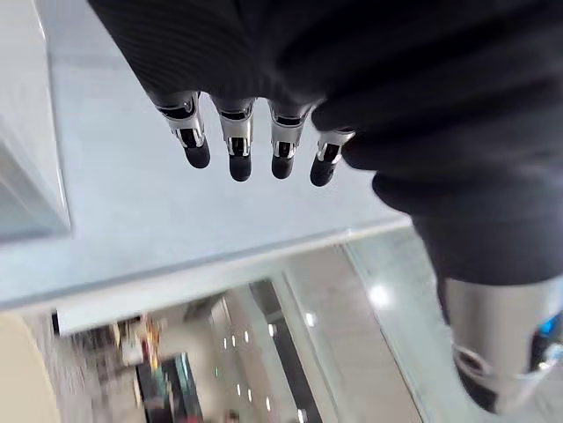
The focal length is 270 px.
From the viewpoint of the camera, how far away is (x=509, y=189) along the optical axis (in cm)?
5.8

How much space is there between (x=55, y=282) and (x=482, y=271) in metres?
0.580

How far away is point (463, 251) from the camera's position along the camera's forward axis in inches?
2.86

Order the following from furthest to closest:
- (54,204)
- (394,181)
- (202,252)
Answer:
(202,252) → (54,204) → (394,181)

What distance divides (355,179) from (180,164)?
0.494m

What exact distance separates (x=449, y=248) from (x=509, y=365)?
0.227 feet

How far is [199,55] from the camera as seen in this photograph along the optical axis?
72 mm

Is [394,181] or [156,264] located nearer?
[394,181]

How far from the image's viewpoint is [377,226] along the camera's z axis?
0.763 metres

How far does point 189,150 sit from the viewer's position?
0.150 meters

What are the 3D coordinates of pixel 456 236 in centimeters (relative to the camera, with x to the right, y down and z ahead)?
(4.4, 0.4, 7.0)

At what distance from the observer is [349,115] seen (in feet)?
0.217

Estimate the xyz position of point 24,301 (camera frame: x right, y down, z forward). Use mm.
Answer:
(-417, 128, 416)

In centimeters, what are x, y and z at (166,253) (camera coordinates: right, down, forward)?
(-24.1, 6.6, 52.4)

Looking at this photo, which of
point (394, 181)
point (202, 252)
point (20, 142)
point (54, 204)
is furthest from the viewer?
point (202, 252)

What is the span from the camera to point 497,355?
0.334ft

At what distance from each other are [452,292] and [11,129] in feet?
1.341

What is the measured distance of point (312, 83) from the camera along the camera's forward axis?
6.7 cm

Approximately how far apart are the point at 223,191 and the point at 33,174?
34.4cm

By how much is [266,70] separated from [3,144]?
35.4 cm

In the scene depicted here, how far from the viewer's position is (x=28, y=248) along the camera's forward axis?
1.474 feet

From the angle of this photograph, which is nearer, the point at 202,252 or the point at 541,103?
the point at 541,103

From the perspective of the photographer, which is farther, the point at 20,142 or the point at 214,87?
the point at 20,142
